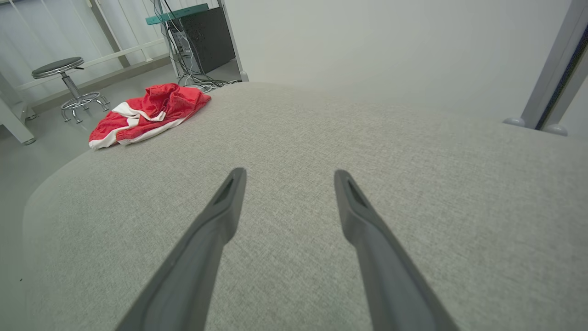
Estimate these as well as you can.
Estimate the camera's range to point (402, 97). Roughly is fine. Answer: about 59 centimeters
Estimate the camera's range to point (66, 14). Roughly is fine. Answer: about 173 centimeters
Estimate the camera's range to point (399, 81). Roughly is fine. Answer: about 58 centimeters
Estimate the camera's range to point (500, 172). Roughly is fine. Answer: about 19 centimeters
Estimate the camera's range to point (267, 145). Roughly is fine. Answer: about 28 centimeters
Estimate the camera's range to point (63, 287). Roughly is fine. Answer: about 19 centimeters
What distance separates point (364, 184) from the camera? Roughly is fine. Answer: about 20 centimeters
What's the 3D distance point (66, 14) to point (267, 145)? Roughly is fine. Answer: about 262 centimeters
